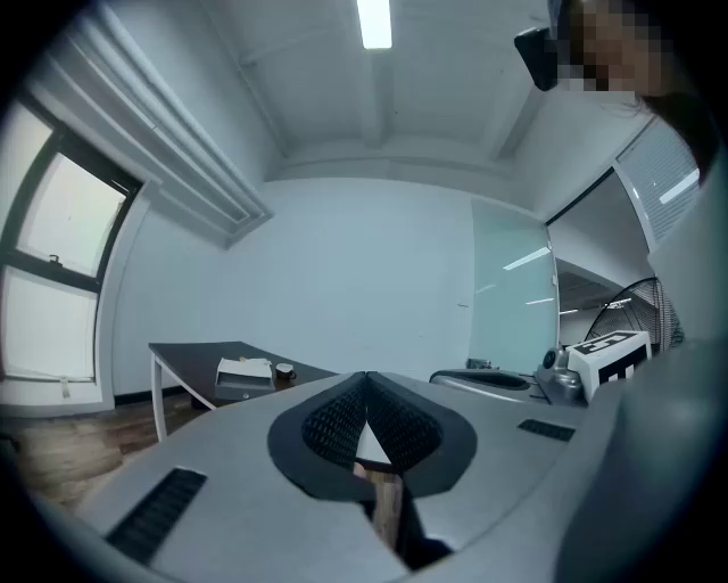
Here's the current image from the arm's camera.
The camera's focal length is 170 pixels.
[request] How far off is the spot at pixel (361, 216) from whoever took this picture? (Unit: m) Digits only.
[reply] 1.55
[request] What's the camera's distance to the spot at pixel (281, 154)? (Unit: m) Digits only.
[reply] 2.00
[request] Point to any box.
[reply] (245, 371)
